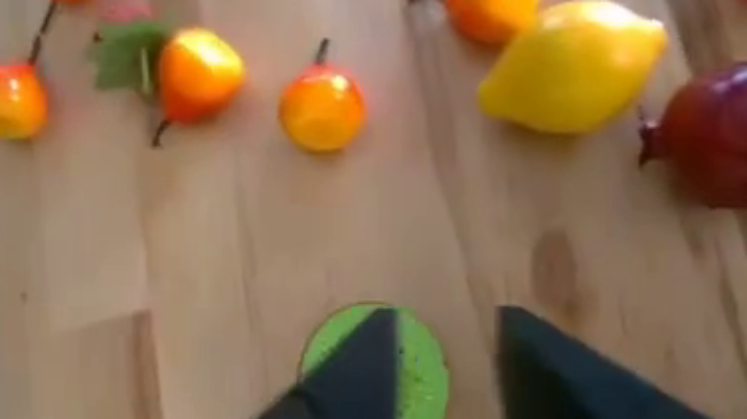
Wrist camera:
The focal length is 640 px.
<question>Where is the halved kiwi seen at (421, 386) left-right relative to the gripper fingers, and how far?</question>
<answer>3mm left.</answer>
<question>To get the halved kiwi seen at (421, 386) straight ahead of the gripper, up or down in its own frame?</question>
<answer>Down.</answer>
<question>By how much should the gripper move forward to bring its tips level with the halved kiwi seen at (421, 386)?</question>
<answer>About 71mm.</answer>
